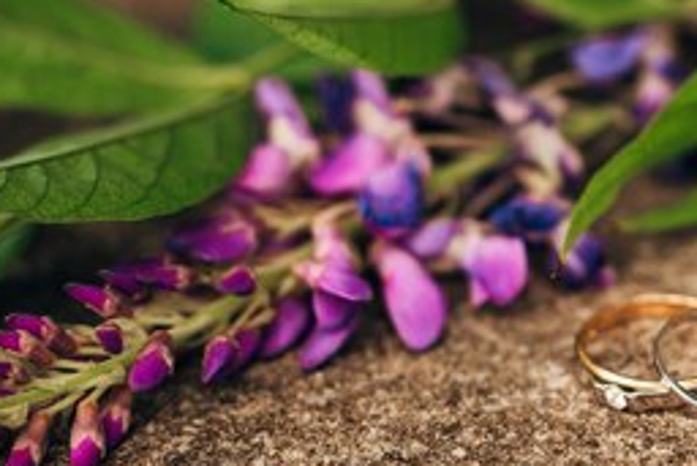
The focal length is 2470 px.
Operator: How wide is the magenta flower bud at (412, 298), so I know how far to open the claw, in millimetres?
Robot: About 7 millimetres
Operator: Guess the length of the magenta flower bud at (412, 298). Measure in millimetres.
Robot: About 13 millimetres
Operator: What's the length of the vector from the wedding ring at (652, 312) to the magenta flower bud at (412, 298), in millimetres?
Robot: About 30 millimetres
